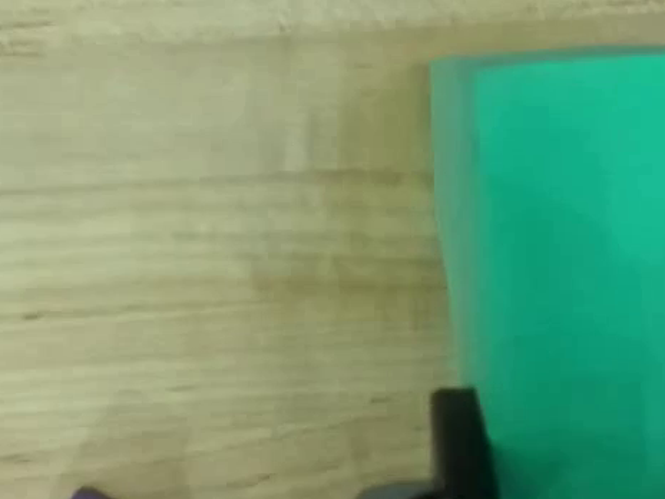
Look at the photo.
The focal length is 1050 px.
I'd like the distance from the camera to the point at (477, 452). Answer: 5.6 in.
Tell me how far into the scene the point at (82, 184) sits, measured from the camera. Answer: 8.4 in.
depth of the point at (295, 473) Answer: 8.8 in.
